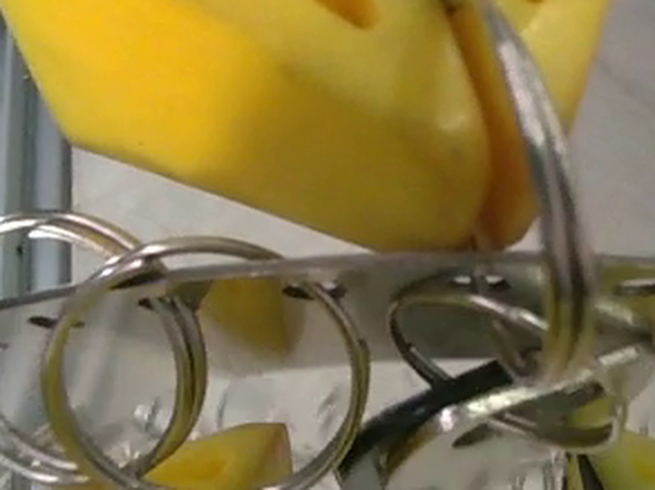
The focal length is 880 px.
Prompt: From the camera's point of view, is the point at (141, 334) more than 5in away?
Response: No.

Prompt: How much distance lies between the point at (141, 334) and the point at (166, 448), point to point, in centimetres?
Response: About 1.2cm apart.

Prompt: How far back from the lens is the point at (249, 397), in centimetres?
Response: The point at (249, 397) sits about 24.9cm away.

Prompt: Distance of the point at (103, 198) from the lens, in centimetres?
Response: About 28.3cm.

